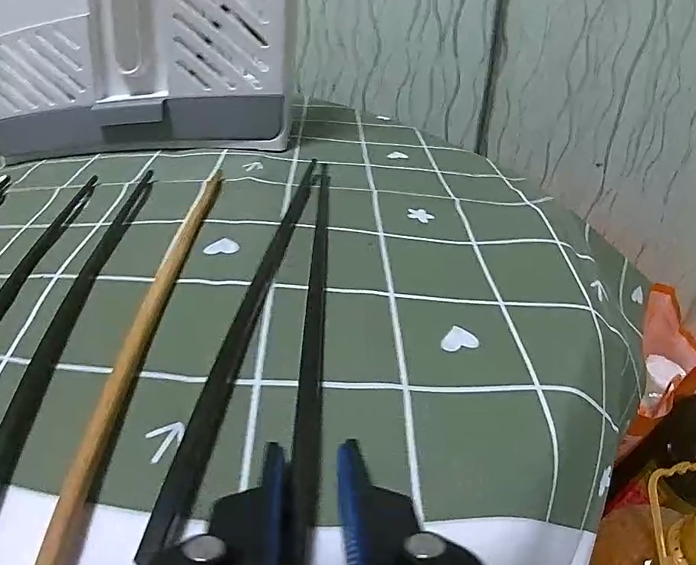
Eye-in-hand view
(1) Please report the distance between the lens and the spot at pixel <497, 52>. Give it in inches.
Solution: The depth is 21.2 in.
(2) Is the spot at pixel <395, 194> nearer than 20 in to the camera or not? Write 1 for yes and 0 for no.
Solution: 1
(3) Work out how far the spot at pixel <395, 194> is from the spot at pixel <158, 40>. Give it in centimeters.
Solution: roughly 18.8 cm
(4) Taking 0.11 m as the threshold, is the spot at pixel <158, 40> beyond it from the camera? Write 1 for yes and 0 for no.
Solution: 1
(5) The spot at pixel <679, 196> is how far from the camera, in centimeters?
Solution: Looks like 56.3 cm.
